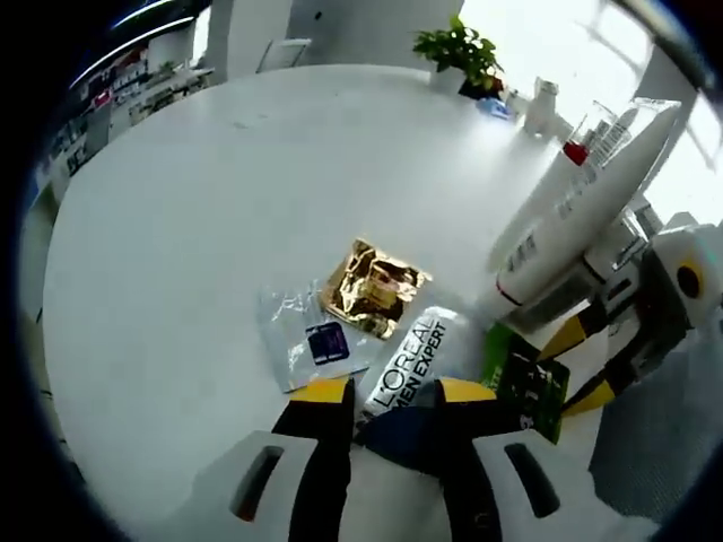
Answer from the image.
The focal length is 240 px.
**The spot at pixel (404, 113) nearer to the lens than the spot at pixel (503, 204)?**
no

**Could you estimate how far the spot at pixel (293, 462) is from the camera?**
~46 mm

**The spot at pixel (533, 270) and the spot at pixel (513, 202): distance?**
~198 mm

